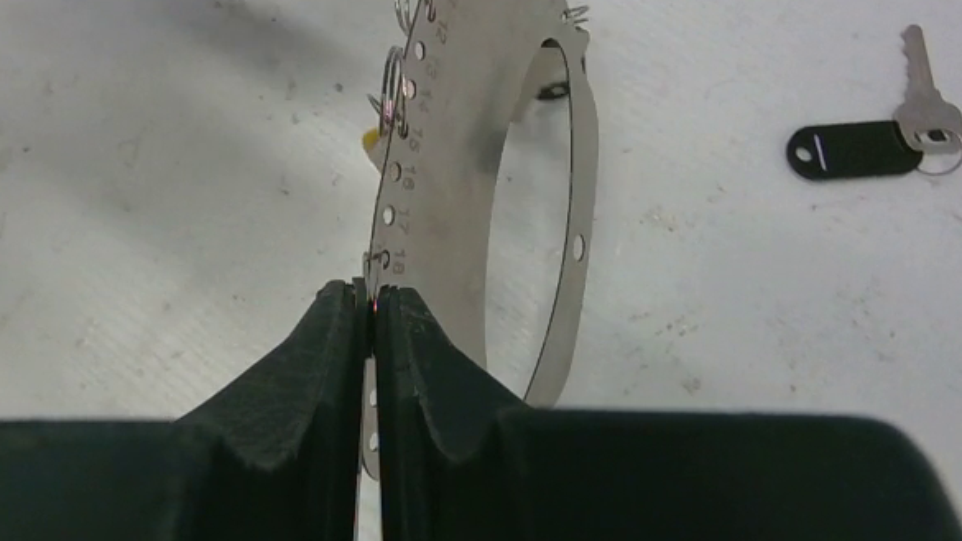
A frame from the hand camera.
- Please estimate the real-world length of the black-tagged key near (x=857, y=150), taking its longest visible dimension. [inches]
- 1.7 inches
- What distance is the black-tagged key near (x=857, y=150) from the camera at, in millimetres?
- 265 millimetres
